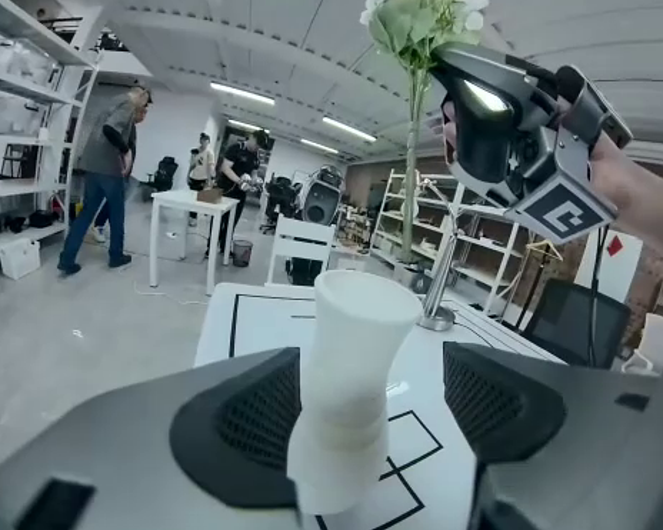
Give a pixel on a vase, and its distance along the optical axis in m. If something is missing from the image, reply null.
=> (350, 369), 0.11 m
